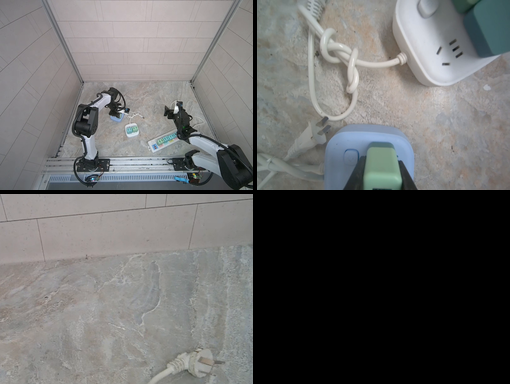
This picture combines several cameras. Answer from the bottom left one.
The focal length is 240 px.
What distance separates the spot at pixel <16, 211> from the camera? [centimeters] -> 45.5 cm
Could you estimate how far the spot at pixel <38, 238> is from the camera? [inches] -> 19.3 in
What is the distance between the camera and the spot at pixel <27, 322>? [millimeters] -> 342 mm
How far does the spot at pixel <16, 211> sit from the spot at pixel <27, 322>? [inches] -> 9.0 in
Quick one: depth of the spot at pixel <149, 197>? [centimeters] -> 48.7 cm
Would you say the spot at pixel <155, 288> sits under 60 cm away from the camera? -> Yes
